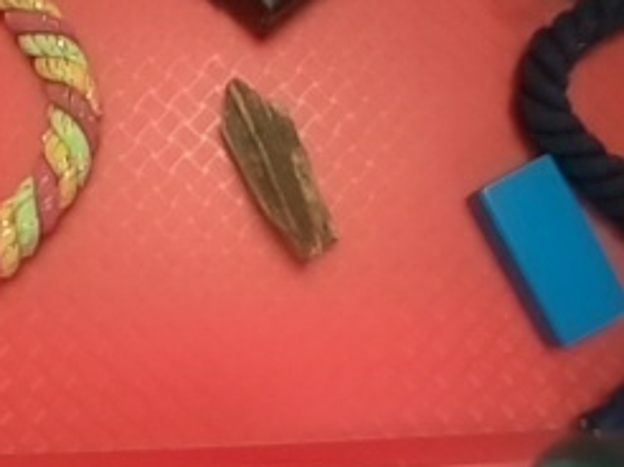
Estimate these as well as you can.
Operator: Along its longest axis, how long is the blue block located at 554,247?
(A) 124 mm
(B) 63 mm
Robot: (B) 63 mm
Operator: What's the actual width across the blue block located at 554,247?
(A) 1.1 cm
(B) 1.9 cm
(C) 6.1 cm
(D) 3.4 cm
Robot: (D) 3.4 cm
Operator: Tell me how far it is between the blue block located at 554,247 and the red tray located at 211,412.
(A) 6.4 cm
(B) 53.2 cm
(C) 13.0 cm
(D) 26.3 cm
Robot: (C) 13.0 cm
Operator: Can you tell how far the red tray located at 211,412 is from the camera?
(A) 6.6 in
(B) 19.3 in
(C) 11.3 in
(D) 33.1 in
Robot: (C) 11.3 in
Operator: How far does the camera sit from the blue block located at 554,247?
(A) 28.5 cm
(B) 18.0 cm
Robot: (A) 28.5 cm
